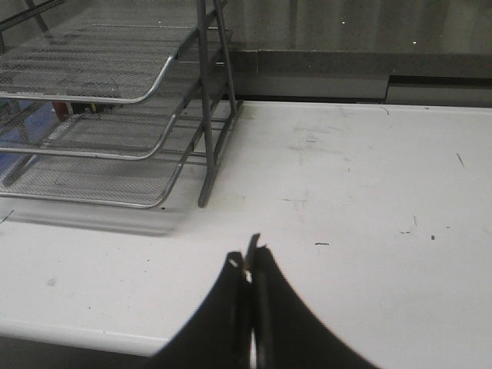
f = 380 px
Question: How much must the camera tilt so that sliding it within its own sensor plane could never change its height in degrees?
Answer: 51°

